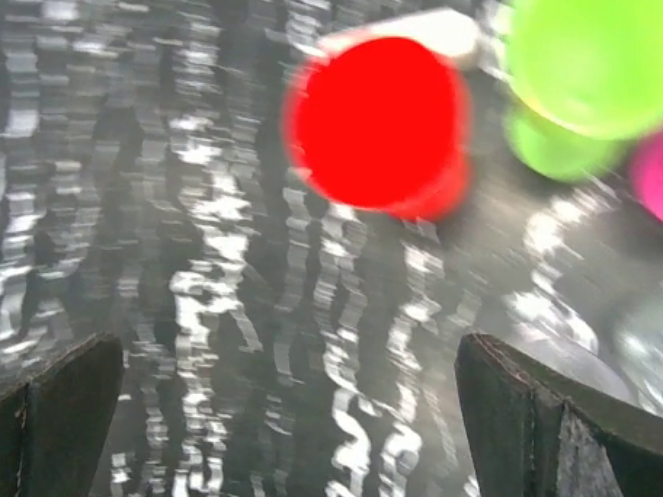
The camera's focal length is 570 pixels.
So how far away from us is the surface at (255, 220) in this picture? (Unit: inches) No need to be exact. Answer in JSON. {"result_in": 18}
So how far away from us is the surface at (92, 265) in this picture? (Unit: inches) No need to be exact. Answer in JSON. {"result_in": 20}
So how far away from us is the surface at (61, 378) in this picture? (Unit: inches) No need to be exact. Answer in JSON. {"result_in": 4}
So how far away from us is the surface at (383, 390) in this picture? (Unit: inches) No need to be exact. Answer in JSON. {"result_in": 17}
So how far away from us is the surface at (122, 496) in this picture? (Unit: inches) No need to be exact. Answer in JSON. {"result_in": 20}
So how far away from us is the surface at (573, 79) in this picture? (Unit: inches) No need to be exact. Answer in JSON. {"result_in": 10}
